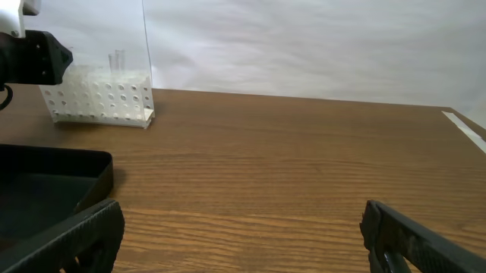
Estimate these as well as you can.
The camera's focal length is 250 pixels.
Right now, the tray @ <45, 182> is 35.2 centimeters from the gripper tips.
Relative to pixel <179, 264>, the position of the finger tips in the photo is higher.
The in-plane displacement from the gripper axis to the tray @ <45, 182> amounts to 26.7 centimeters left and 13.5 centimeters down.
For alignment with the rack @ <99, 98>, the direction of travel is left.
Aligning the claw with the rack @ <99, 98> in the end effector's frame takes 26.3 centimeters left and 7.4 centimeters down.
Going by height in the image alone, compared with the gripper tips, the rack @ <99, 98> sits higher.
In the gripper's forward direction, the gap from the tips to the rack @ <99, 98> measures 34.9 centimeters.
